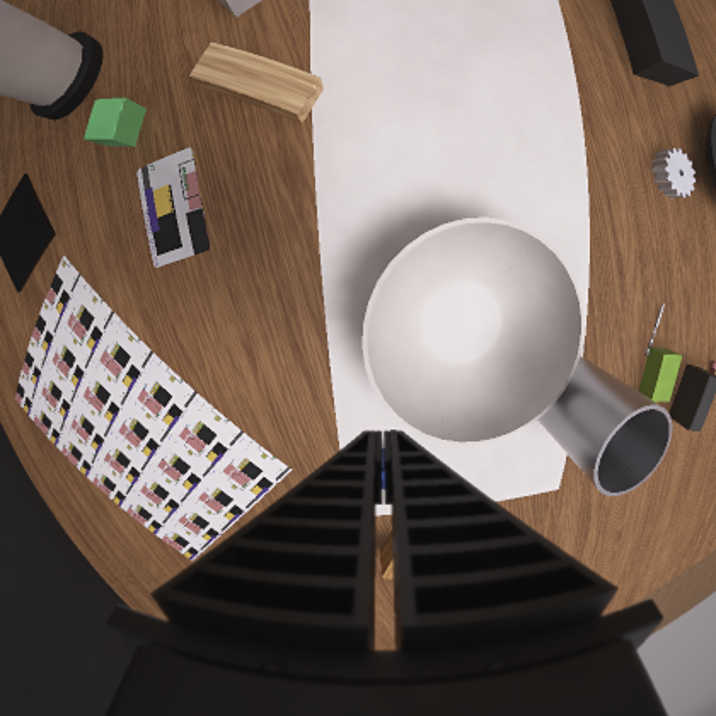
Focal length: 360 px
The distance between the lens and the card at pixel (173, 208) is 243 millimeters.
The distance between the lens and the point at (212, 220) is 247 millimeters.
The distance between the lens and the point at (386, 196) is 241 millimeters.
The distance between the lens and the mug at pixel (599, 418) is 192 millimeters.
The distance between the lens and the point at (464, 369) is 277 millimeters.
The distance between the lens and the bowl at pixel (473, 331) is 268 millimeters.
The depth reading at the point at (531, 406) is 247 millimeters.
